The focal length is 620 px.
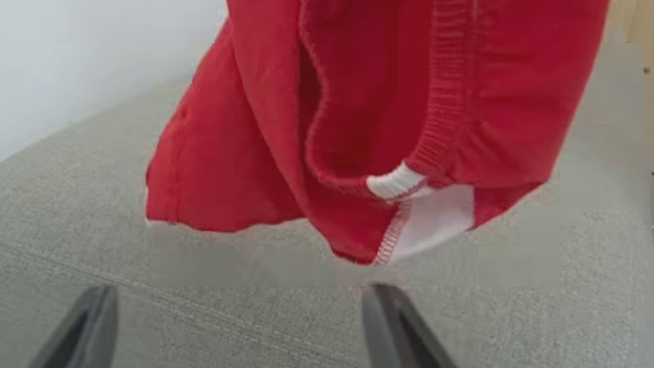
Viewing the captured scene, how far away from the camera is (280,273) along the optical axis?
392mm

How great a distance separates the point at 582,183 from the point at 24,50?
0.579 meters

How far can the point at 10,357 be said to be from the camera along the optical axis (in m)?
0.412

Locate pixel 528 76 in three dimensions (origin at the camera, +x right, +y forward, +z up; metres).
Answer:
(0.072, 0.240, 0.037)

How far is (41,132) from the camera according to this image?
28.01 inches

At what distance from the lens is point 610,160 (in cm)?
62.2

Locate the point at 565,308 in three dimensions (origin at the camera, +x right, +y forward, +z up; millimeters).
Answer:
(146, 390, -77)

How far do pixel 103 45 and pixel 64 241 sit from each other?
0.444m

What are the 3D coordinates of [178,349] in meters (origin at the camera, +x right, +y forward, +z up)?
(-0.093, 0.374, -0.105)

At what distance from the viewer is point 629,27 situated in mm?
1459

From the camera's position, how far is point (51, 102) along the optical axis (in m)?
0.720

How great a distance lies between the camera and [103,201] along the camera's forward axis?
0.443 metres

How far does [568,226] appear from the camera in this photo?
472mm

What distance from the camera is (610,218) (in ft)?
1.661
